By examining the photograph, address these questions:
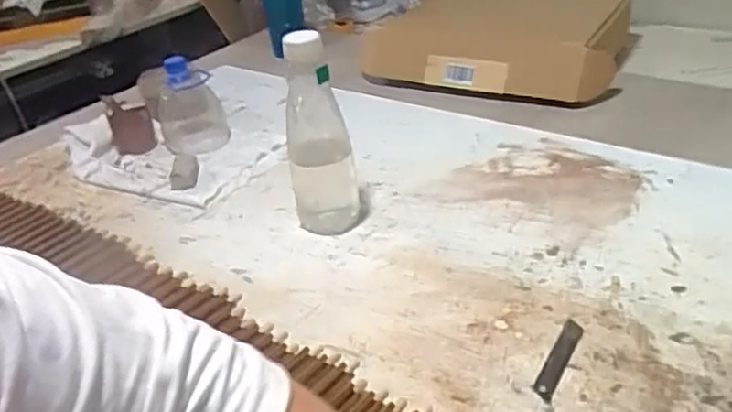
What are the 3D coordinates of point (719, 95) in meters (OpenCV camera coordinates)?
(0.519, -0.162, 0.979)

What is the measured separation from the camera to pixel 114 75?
2.010m

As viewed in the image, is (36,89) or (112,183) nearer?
(112,183)

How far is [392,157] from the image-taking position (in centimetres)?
93.0

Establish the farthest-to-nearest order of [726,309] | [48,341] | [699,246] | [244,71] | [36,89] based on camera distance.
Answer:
[36,89] > [244,71] > [699,246] > [726,309] > [48,341]

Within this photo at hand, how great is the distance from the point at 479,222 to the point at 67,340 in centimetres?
58.2

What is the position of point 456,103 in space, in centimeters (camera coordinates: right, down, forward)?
(14.8, -16.7, 109.3)

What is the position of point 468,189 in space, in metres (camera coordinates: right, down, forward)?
(0.131, -0.022, 0.850)

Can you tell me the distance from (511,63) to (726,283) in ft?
1.748

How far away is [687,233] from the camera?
0.712m

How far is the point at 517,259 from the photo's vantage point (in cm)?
71.3

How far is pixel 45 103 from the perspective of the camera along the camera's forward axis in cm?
209.2

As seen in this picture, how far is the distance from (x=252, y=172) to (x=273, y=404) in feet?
2.243

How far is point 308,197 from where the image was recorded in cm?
80.2

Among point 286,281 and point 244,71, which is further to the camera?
point 244,71

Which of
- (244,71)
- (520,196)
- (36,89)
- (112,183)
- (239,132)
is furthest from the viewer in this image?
(36,89)

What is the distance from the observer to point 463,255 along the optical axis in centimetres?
72.8

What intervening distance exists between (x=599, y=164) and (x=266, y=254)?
437 millimetres

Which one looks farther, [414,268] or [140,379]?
[414,268]

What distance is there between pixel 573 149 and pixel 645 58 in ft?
1.201

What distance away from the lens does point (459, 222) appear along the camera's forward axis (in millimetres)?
785

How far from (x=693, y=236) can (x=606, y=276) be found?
11.6 centimetres

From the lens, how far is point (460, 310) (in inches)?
25.74
